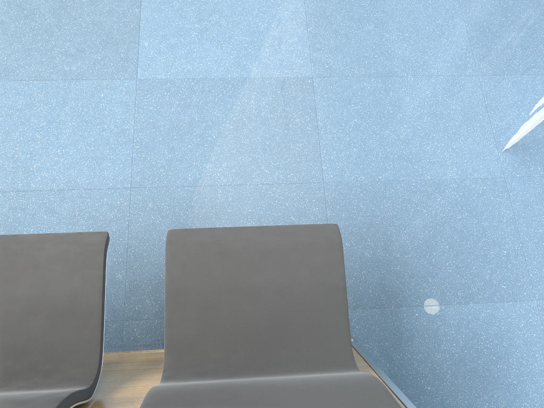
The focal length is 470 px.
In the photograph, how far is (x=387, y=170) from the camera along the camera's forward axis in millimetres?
1876

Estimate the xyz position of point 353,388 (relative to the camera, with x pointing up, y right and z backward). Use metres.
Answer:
(-0.38, 0.17, -0.96)

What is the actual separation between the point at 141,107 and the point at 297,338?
1.17 meters

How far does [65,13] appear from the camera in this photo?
2059 millimetres

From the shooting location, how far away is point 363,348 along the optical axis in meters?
1.62

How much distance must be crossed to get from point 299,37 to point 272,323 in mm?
1348

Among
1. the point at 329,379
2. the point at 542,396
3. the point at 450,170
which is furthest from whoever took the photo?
the point at 450,170

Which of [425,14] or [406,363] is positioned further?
[425,14]

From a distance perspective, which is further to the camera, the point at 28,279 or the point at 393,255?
the point at 393,255

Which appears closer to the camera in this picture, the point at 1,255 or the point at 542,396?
the point at 1,255

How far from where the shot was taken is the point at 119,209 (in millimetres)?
1750

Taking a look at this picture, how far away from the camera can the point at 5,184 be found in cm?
176

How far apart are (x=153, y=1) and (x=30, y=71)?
615mm

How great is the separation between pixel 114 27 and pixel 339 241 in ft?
4.70

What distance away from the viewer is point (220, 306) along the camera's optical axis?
1257 mm

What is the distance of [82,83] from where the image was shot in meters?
1.94

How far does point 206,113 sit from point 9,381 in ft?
3.85

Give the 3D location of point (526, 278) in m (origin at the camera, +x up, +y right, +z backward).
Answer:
(-0.28, 0.94, -1.75)

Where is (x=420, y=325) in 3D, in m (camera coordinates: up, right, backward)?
(-0.43, 0.52, -1.66)

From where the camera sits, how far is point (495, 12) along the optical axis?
7.25 feet

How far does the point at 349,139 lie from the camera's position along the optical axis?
1.92 meters

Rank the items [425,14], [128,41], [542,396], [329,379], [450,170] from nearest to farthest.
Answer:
[329,379] → [542,396] → [450,170] → [128,41] → [425,14]

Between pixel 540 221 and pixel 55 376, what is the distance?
69.1 inches
